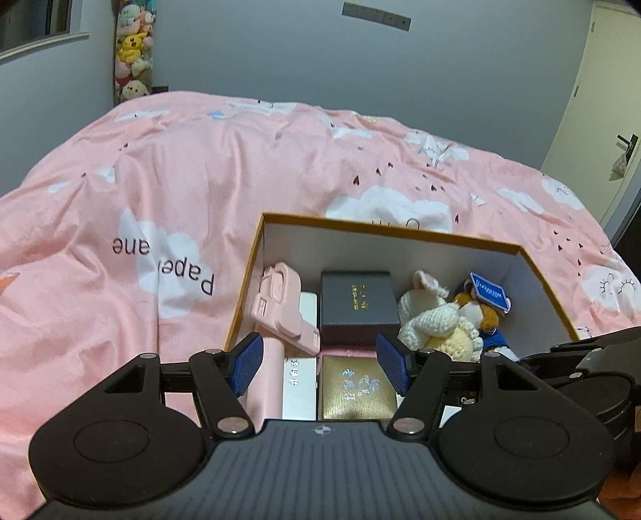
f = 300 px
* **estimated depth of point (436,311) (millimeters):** 250
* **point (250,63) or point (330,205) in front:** point (330,205)
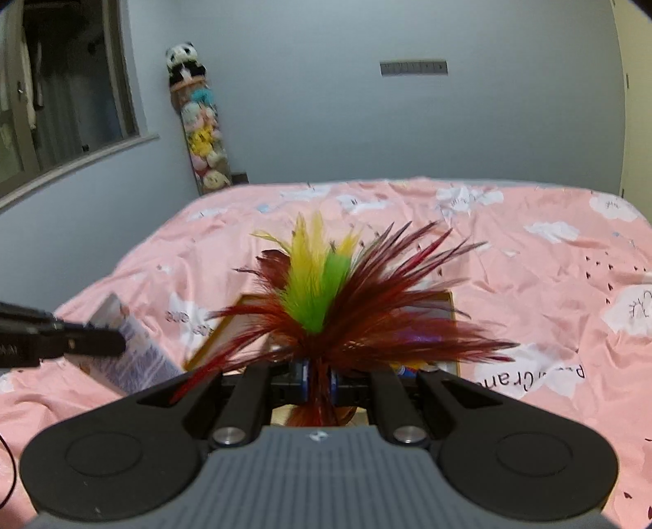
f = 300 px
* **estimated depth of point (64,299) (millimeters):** 1098
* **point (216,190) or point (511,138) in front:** point (511,138)
